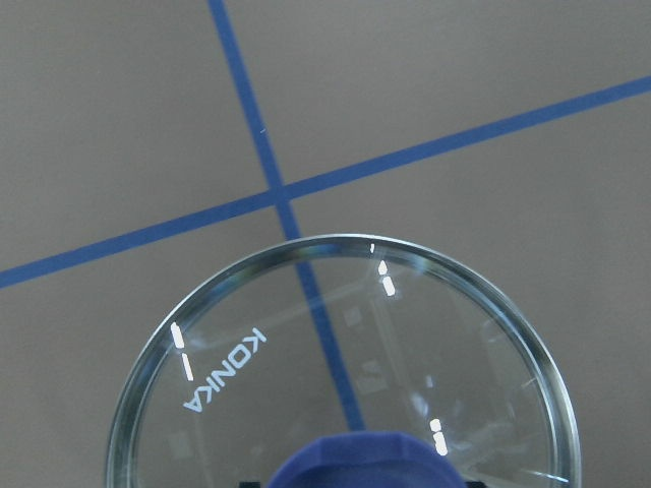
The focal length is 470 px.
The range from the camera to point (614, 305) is 12.0 inches.
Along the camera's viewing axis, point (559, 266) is 12.0 inches out.
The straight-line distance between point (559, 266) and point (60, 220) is 12.6 inches.
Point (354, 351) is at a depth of 11.2 inches.
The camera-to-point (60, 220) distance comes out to 11.7 inches.
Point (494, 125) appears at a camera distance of 12.3 inches.
